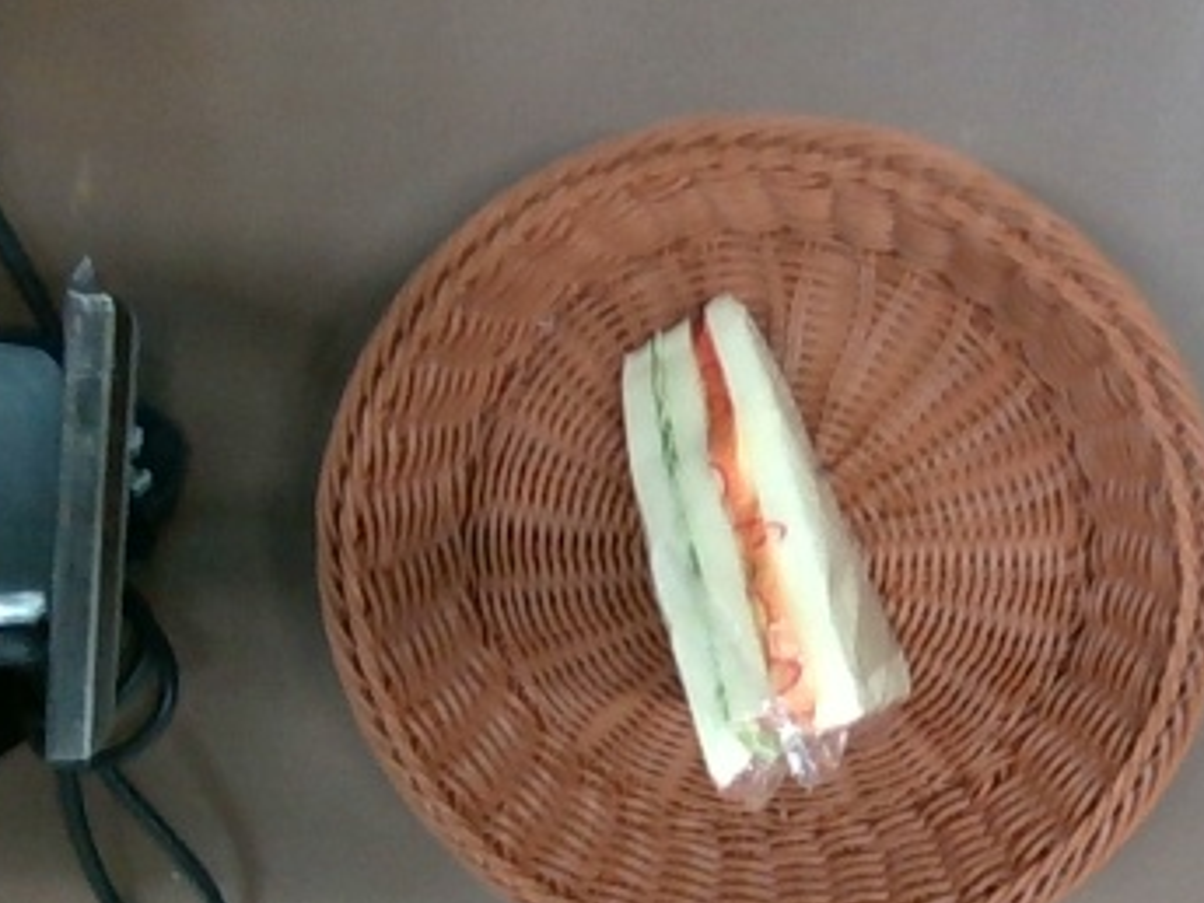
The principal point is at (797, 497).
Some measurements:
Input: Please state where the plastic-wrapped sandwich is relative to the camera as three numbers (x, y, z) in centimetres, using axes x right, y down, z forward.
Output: (-0.4, 4.1, 37.5)
